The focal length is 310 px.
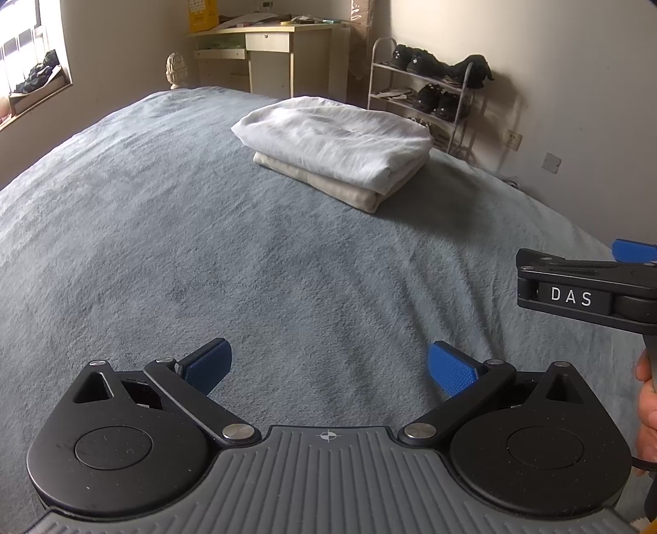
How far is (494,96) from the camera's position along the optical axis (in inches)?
42.37

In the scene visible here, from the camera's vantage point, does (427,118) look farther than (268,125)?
Yes

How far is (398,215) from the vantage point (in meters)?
0.417

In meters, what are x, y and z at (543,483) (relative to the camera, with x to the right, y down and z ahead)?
(0.038, 0.037, 0.035)

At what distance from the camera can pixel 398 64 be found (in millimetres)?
1055

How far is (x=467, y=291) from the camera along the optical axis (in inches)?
13.08

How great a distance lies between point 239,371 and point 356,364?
0.107m

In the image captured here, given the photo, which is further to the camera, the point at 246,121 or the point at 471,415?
the point at 246,121

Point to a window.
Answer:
[22,37]

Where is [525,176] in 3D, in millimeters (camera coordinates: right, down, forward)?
(935, -464, 1220)

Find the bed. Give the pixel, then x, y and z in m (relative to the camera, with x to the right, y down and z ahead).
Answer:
[164, 247], at (-0.215, -0.035, 0.365)

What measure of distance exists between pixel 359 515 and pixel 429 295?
0.310m

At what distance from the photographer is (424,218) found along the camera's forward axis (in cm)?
41.7

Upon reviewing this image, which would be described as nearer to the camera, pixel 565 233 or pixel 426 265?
pixel 426 265

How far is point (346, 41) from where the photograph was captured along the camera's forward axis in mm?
1188

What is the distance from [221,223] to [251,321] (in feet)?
0.523

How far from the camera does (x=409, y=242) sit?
0.379 meters

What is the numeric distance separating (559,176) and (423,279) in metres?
1.310

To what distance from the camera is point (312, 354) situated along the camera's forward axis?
11.08 inches
